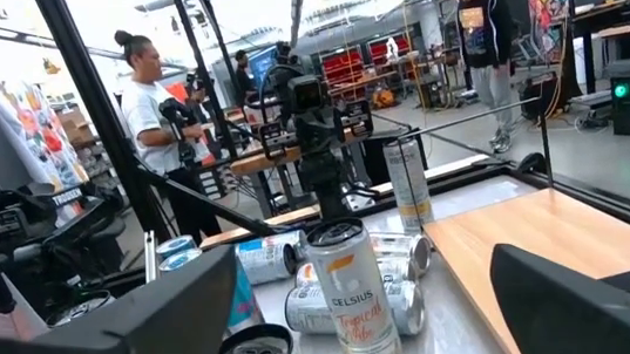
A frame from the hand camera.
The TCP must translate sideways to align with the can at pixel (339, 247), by 0.005 m left.
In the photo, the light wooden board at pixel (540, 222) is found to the right of the gripper.
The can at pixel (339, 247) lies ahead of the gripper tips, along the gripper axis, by 0.191 m.
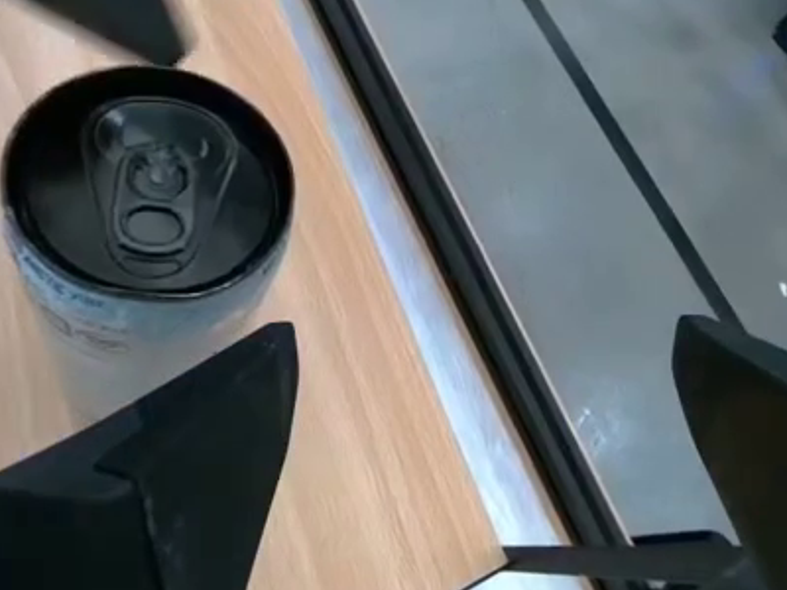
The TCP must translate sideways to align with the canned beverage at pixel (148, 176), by 0.064 m left.
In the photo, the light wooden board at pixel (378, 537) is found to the left of the gripper.
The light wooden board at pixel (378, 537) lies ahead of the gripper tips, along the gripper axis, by 0.108 m.
